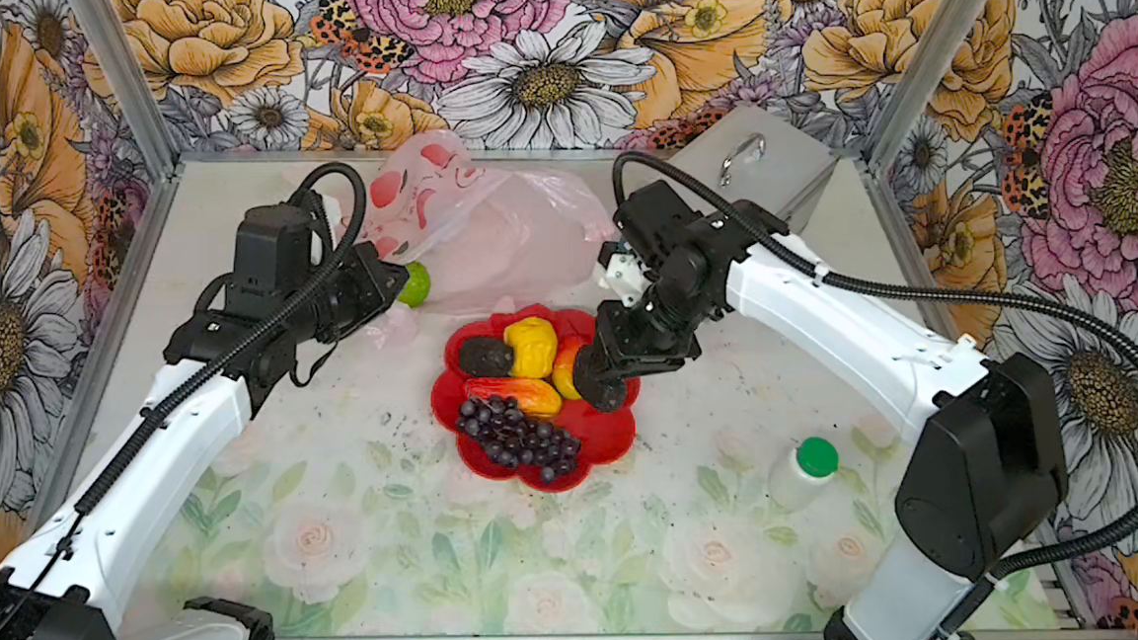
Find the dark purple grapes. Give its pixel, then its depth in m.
(508, 435), 0.876 m
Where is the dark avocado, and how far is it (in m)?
(484, 358), 0.909 m
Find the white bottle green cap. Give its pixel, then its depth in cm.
(804, 471), 80.4 cm
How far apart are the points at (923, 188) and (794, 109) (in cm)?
23.2
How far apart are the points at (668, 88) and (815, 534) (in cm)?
66.7
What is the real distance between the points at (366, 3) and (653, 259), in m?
0.599
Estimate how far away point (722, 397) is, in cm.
96.7
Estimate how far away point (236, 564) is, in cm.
83.2
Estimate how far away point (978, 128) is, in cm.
104.5
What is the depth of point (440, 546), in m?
0.846
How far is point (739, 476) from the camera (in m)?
0.898
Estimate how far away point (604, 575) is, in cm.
82.7
